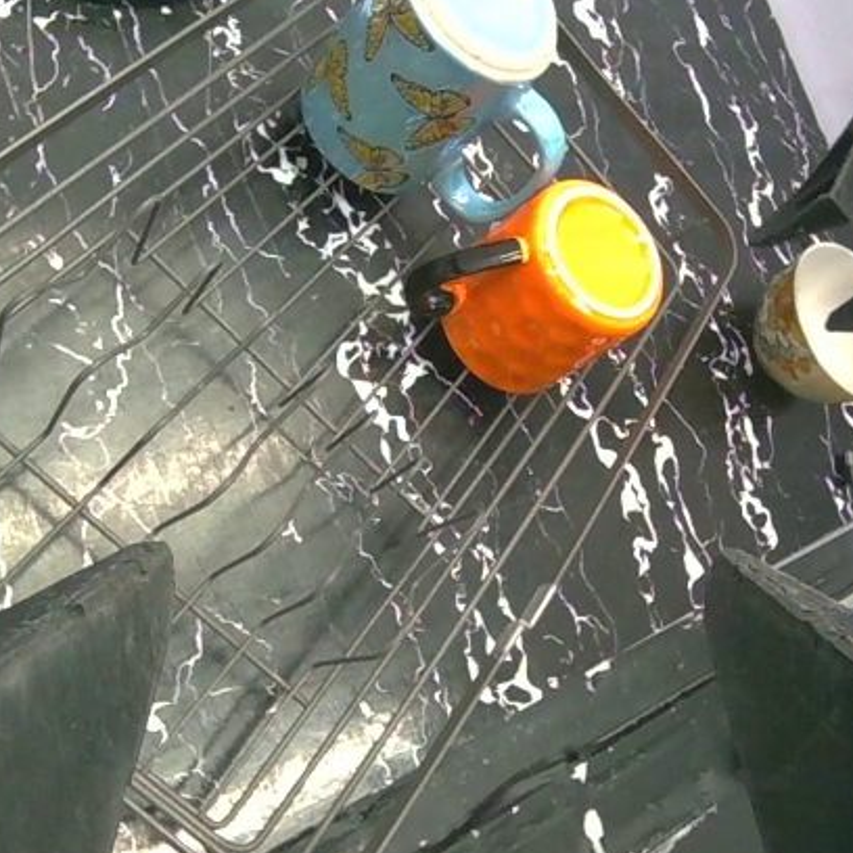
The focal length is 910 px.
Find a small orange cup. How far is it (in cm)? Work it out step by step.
Pixel: (542, 293)
Endpoints: (451, 346), (644, 228)
Span in pixels = √((644 − 451)² + (346 − 228)²) = 226 px
True span ≈ 11.4 cm
Distance from the camera = focal length × true span ÷ span in pixels = 910 × 11.4 ÷ 226 = 45.9 cm
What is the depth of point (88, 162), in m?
0.43
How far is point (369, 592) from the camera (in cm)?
45.3
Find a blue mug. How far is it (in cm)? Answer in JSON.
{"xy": [437, 53], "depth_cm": 38.7}
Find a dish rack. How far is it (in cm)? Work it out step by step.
Pixel: (124, 360)
Endpoints: (13, 144), (546, 604)
Span in pixels = √((546 − 13)² + (604 − 144)²) = 704 px
True span ≈ 35.2 cm
Distance from the camera = focal length × true span ÷ span in pixels = 910 × 35.2 ÷ 704 = 45.5 cm
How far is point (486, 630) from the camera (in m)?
0.48
